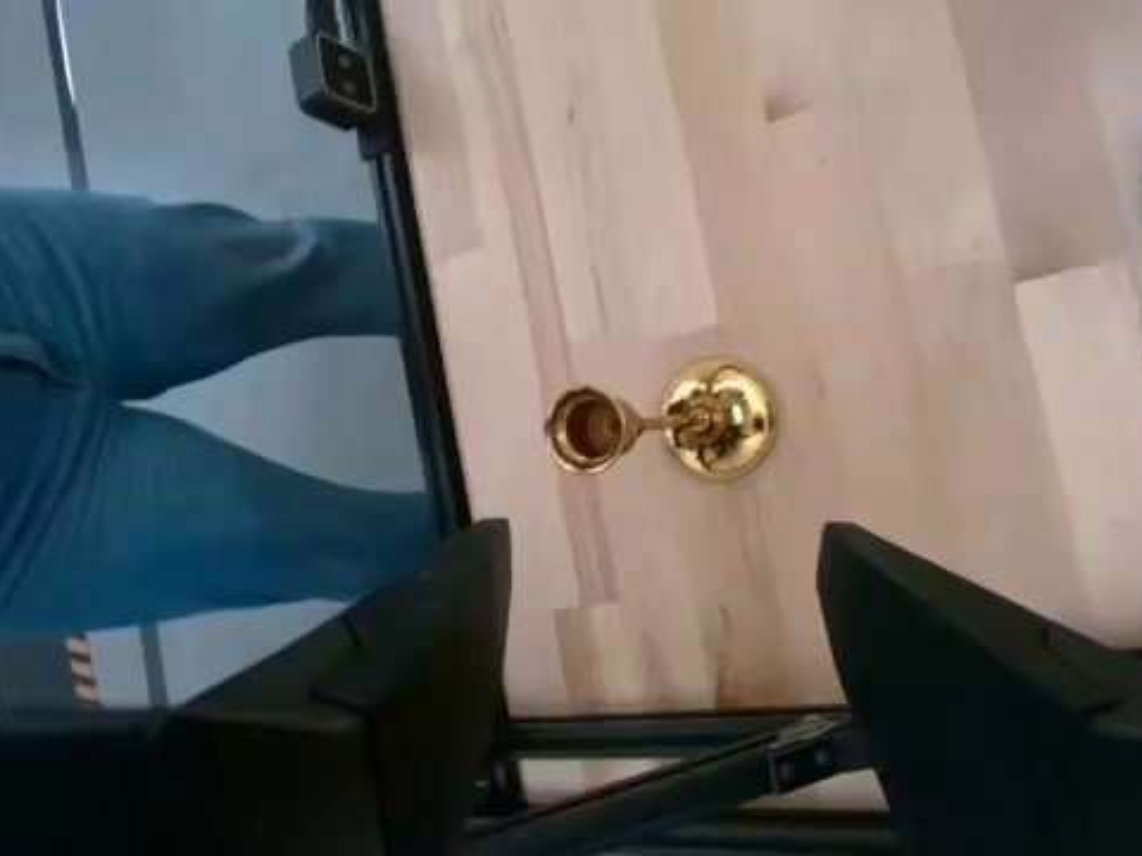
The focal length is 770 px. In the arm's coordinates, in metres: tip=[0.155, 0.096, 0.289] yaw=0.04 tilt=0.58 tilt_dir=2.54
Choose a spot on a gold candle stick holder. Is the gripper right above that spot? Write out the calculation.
Gold candle stick holder: pixel (712, 424)
Spot straight below the gripper: (913, 452)
Gap right in the image: about -0.102 m
Gap up in the image: about 0.012 m
Image right, in the arm's axes = (cos(yaw), sin(yaw)) = (cos(0.04), sin(0.04)) = (0.999, 0.040)
Image up, in the arm's axes = (-sin(yaw), cos(yaw)) = (-0.040, 0.999)
Move = gap right * image right + gap up * image up = -0.102 * (0.999, 0.040) + 0.012 * (-0.040, 0.999) = (-0.102, 0.008) m
New position = tip + move = (0.155, 0.096) + (-0.102, 0.008) = (0.053, 0.104) m
Distance to move = sqrt((-0.102)^2 + 0.008^2) = 0.102 m
Lined up (within 0.02 m)? 0.102 >= 0.02, so no
